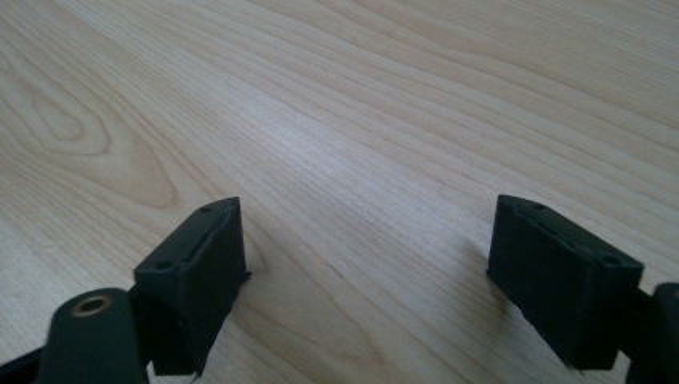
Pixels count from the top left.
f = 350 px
Depth reading at point (561,202) (inches)?
Roughly 4.6in.
Depth reading at point (237,72) (inches)?
Roughly 5.7in.
Depth reading at point (494,63) (inches)?
Roughly 5.9in.
Depth reading at point (167,186) (inches)?
Roughly 4.6in.
